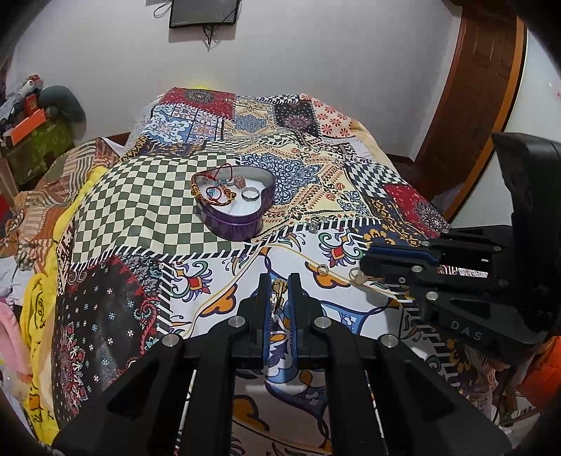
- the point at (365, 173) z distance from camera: 14.4 inches
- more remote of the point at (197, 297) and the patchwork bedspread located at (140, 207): the patchwork bedspread located at (140, 207)
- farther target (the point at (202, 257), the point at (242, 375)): the point at (202, 257)
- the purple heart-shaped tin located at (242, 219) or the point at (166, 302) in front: the point at (166, 302)
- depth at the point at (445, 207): 49.1 inches
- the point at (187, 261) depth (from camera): 7.7 inches
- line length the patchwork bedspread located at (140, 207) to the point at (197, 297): 5.4 inches
